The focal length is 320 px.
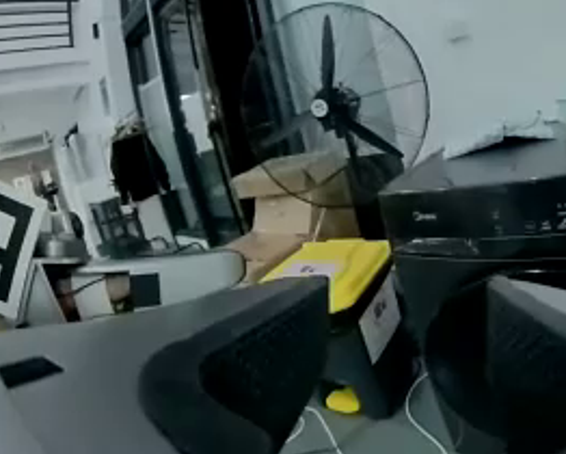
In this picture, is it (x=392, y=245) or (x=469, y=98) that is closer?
(x=392, y=245)

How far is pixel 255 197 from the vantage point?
75.42 inches

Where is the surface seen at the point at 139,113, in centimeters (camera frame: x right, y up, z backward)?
(-165.8, 115.1, -363.2)

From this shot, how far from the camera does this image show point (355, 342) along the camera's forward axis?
37.98 inches

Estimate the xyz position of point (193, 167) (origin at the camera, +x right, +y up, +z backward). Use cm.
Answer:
(-86.0, 52.8, -322.4)

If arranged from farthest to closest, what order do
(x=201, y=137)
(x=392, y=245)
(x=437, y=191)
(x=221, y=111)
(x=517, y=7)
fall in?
(x=201, y=137), (x=221, y=111), (x=517, y=7), (x=392, y=245), (x=437, y=191)

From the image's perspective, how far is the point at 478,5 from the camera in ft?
2.69

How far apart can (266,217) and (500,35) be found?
144.4cm

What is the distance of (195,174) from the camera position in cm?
324.2

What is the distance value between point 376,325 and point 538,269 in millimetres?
643

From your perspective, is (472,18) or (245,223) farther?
(245,223)

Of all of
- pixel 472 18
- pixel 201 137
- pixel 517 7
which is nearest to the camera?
pixel 517 7

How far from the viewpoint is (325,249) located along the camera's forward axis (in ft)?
3.92

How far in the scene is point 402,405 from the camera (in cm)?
110.1

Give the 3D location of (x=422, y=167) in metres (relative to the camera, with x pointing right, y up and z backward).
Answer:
(0.304, 0.122, -0.676)

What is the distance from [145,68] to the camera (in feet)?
11.19

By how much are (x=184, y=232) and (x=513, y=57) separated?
11.605 feet

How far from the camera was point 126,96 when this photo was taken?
3.60 meters

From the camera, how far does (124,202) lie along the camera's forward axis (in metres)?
3.23

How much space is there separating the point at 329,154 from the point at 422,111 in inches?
26.98

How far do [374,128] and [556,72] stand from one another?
69.5 centimetres

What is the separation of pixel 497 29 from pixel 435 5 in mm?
270
